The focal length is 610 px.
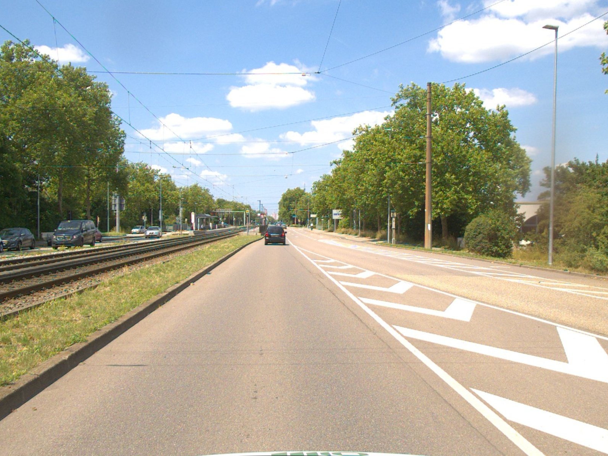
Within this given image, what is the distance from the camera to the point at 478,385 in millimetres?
6178

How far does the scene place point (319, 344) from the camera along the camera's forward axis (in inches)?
323

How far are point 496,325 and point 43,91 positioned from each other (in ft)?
168

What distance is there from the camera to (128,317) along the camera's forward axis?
923cm

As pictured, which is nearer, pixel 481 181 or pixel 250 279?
pixel 250 279

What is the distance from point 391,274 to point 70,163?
173 ft

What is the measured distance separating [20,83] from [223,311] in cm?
5170

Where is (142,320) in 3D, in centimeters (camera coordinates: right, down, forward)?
(-259, 142, 977)

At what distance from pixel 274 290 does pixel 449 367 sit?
8254 mm

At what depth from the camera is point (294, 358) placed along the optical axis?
283 inches

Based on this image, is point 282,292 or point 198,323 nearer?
point 198,323

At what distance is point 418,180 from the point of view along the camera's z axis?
2173 inches

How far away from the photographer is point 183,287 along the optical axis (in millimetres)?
14498

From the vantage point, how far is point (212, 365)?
22.3 ft

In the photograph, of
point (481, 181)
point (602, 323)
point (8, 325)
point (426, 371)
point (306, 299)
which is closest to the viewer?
point (426, 371)

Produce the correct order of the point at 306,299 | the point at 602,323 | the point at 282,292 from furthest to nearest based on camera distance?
the point at 282,292 > the point at 306,299 > the point at 602,323

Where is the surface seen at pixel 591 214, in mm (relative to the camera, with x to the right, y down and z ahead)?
(11583, -513, 25039)

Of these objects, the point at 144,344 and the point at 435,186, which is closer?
the point at 144,344

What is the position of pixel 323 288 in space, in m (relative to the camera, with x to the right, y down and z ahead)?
(0.49, 1.47, 15.50)

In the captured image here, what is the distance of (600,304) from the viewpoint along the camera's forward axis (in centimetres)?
1369

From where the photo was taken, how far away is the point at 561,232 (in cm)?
2634

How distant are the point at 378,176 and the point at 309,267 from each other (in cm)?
3403

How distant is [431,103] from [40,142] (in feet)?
116
